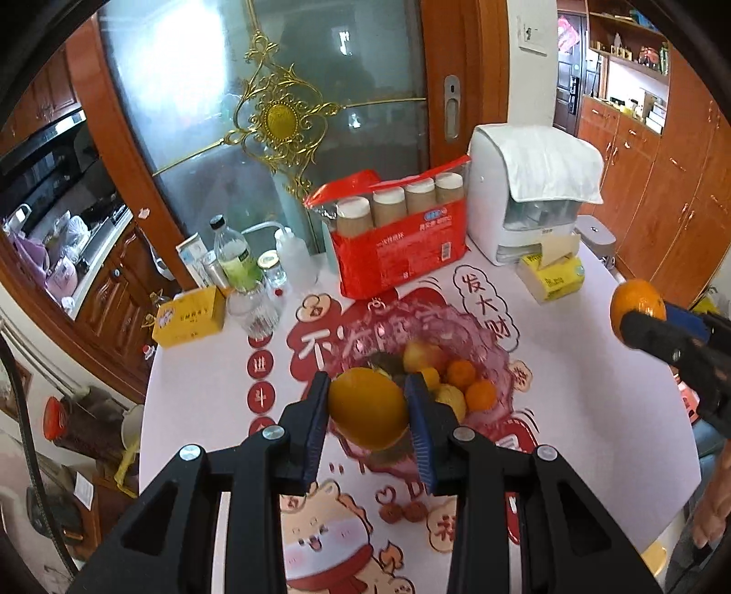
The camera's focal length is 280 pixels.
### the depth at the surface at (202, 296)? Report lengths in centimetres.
about 56.2 cm

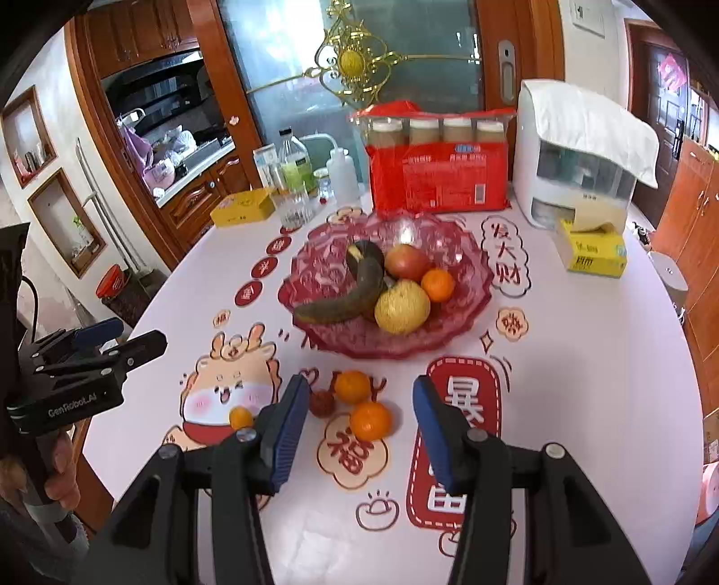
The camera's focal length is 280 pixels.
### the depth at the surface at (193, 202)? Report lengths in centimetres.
about 129.7 cm

